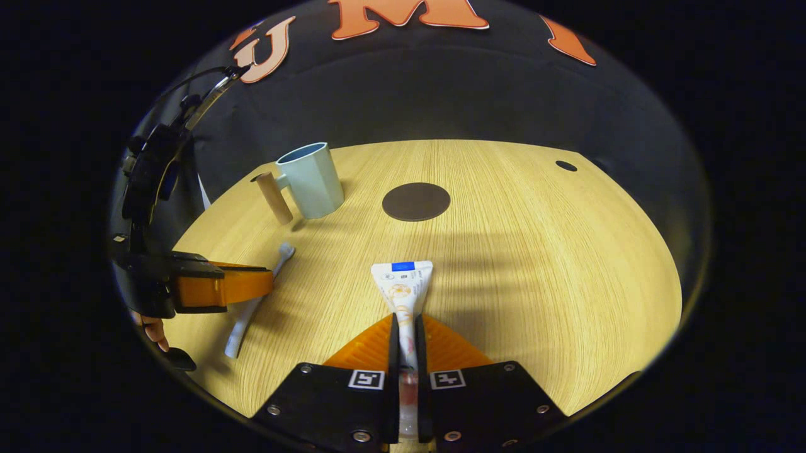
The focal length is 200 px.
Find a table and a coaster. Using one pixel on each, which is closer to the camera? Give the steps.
Table: at (534, 251), depth ≈ 17.5 cm
Coaster: at (416, 201), depth ≈ 25.4 cm
Depths: 17.5 < 25.4
Closer: table
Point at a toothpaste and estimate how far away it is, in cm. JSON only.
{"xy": [403, 287], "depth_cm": 14.2}
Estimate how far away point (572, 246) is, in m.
0.170
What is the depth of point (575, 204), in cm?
21.9
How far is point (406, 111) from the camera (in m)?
0.373
